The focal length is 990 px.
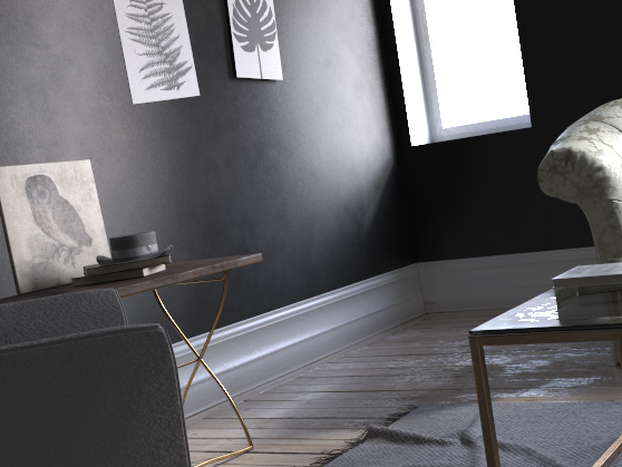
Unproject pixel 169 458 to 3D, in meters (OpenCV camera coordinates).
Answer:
(-0.18, 0.29, 1.29)

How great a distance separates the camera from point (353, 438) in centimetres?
362

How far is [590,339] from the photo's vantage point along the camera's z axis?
206 centimetres

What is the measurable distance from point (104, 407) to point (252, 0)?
4.16 metres

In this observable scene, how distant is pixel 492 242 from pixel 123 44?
9.04 feet

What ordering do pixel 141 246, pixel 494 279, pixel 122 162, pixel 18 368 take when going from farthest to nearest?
pixel 494 279 > pixel 122 162 > pixel 141 246 > pixel 18 368

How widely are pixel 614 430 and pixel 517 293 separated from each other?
9.38ft

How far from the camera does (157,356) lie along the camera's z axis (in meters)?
1.29

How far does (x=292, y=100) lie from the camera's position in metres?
5.42

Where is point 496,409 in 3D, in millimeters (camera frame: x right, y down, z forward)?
(694, 657, 3685)

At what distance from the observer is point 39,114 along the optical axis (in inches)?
156

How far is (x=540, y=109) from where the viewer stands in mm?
5826

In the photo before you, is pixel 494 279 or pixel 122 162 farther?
pixel 494 279

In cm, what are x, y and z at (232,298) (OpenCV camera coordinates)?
(-38, 31, 484)

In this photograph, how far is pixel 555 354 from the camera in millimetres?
4501

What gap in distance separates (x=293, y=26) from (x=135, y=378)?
443cm

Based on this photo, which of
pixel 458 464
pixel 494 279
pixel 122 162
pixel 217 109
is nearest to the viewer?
pixel 458 464

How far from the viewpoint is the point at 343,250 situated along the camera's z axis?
5.71 metres

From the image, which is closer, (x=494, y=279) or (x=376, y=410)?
(x=376, y=410)

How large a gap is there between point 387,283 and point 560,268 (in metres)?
1.05

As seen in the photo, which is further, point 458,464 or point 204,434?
point 204,434

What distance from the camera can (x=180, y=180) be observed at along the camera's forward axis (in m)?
4.61

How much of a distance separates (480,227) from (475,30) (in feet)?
4.28
